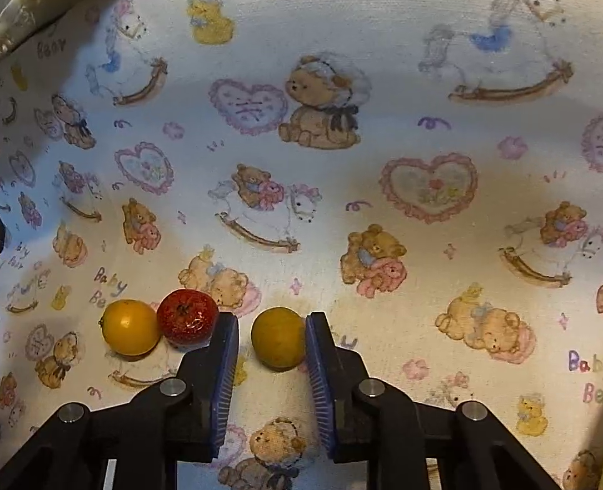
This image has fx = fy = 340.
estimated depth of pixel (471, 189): 4.4 inches.
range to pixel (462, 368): 4.9 inches.
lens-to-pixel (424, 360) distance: 5.1 inches.
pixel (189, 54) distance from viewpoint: 3.9 inches.
